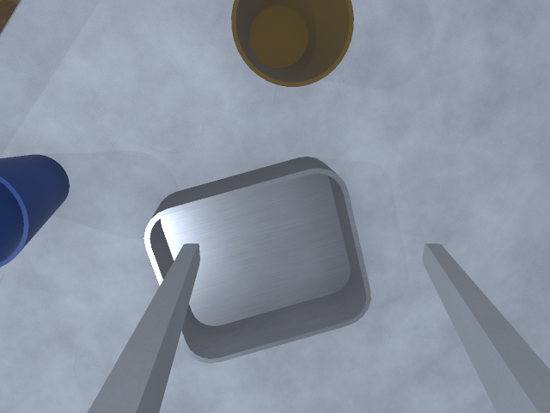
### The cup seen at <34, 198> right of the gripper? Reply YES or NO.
NO

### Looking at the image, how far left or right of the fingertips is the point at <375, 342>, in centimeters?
9 to the right

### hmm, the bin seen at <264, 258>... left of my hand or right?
left

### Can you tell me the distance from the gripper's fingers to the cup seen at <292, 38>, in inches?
12

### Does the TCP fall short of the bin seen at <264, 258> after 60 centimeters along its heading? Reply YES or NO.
NO

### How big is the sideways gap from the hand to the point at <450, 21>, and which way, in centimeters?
14 to the right

